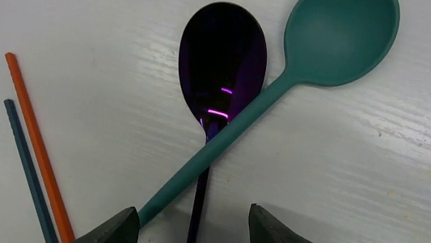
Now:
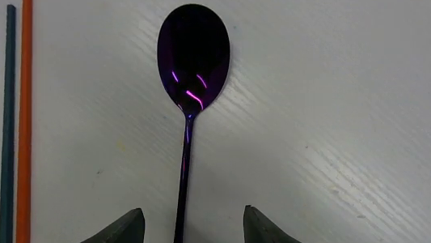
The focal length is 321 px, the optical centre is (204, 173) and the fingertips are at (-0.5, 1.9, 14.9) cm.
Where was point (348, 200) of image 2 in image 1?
out of view
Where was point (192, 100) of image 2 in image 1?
[216, 116]
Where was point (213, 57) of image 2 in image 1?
[238, 58]
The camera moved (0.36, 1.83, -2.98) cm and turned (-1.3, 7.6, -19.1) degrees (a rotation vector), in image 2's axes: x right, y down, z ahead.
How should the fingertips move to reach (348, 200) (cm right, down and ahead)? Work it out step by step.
In image 1: out of view, so can't triangulate
Depth ≈ 18.4 cm
Right of the camera = (x − centre x) × depth ÷ focal length = (348 − 204) × 18.4 ÷ 321 = 8.3 cm
Down from the camera = (y − centre y) × depth ÷ focal length = (200 − 173) × 18.4 ÷ 321 = 1.5 cm
Offset = (right, down, depth) − fingertips = (8.3, 1.5, 18.4) − (-0.5, 1.9, 14.9) = (8.8, -0.4, 3.5) cm
Between the fingers? no
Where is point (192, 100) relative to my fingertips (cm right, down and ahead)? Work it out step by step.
In image 1: (216, 116)
Lens distortion: small
With the camera's turn undone = (216, 116) rotated by (1.3, -7.6, 19.1) degrees = (193, 109)
Parallax in y = 109 − 100 = 9 px, too small to triangulate
Depth ≈ 17.9 cm
Right of the camera = (x − centre x) × depth ÷ focal length = (192 − 204) × 17.9 ÷ 321 = -0.7 cm
Down from the camera = (y − centre y) × depth ÷ focal length = (100 − 173) × 17.9 ÷ 321 = -4.1 cm
Offset = (right, down, depth) − fingertips = (-0.7, -4.1, 17.9) − (-0.5, 1.9, 14.9) = (-0.2, -6.0, 3.0) cm
Between the fingers? no
